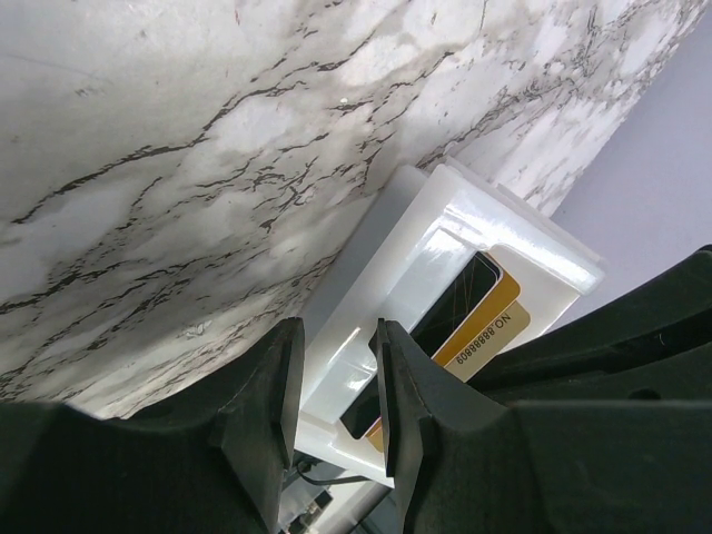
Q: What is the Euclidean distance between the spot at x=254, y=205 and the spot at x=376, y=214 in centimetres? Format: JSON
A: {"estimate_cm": 6.3}
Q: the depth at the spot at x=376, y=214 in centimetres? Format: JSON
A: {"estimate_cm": 16.9}
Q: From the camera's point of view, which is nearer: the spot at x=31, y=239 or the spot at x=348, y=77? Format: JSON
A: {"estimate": "spot at x=31, y=239"}
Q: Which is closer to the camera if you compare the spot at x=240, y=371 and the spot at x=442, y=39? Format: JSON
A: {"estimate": "spot at x=240, y=371"}
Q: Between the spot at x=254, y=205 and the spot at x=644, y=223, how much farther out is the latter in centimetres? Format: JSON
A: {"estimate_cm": 39.3}
